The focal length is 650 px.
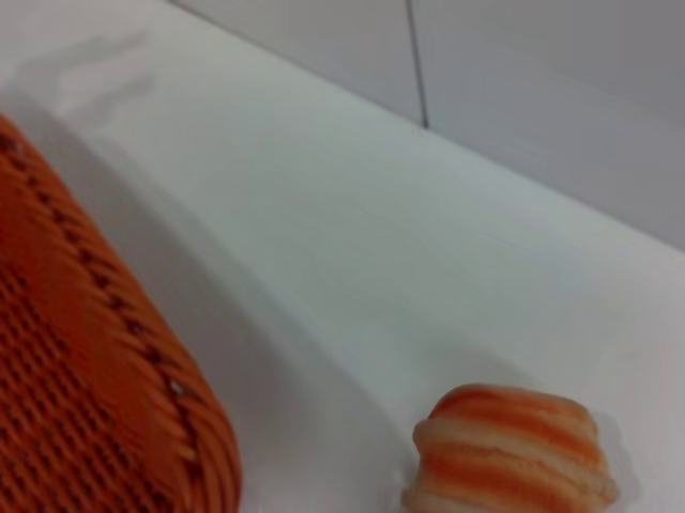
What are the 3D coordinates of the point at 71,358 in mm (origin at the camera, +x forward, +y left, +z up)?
(271, 116, -42)

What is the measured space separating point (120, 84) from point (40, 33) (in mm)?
103

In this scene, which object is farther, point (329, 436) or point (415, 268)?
point (415, 268)

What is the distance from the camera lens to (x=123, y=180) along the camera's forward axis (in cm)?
35.1

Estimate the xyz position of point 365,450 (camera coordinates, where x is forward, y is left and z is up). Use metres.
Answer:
(0.242, -0.006, -0.072)

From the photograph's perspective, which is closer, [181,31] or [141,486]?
[141,486]

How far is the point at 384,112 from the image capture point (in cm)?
34.0

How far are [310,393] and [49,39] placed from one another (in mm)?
335

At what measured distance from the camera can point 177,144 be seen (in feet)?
1.176

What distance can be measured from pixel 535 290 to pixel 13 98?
0.344m

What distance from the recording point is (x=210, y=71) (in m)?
0.389

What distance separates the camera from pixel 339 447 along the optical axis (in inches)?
9.64

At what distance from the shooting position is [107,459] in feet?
0.804

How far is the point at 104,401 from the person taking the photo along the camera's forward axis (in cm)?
25.1

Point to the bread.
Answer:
[514, 454]

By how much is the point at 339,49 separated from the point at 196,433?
23.4 centimetres

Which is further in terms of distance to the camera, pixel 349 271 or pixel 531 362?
pixel 349 271

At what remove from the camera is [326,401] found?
10.08 inches
